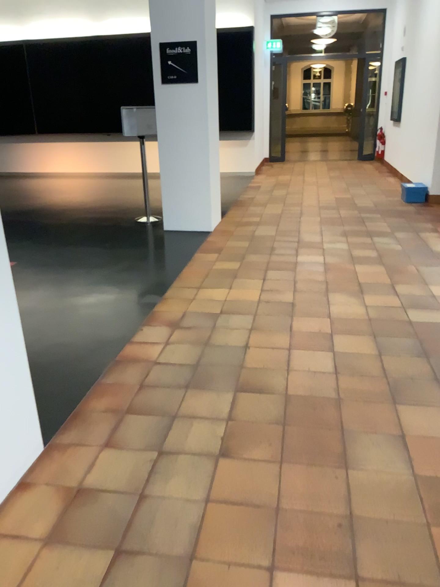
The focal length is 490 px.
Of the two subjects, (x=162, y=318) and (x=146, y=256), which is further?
(x=146, y=256)

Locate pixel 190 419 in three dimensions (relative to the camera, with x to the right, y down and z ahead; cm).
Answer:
(-13, 61, 225)

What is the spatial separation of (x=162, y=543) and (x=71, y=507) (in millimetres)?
380

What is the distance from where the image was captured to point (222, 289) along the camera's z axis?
12.6 feet

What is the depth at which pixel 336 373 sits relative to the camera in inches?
102

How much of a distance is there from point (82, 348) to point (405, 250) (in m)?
3.25

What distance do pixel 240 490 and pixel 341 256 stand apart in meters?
3.11

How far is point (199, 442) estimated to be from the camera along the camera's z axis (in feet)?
6.86

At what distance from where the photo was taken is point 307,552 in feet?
5.10

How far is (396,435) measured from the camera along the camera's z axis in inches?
82.7

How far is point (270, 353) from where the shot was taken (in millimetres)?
2838

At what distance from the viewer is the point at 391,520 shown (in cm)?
167

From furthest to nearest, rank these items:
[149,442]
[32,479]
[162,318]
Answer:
[162,318], [149,442], [32,479]

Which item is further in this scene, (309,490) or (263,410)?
(263,410)

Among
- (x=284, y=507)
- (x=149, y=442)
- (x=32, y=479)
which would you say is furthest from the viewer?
(x=149, y=442)

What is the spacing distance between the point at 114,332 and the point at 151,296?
0.66 metres

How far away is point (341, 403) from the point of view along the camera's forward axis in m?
2.33

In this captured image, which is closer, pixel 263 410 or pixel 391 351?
pixel 263 410

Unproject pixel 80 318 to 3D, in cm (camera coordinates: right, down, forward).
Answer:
(-95, 22, 337)

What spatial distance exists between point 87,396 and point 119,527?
0.89 metres

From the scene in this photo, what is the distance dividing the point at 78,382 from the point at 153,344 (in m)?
0.56

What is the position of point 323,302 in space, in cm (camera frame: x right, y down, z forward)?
(75, 11, 354)

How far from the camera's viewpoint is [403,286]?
3807 millimetres
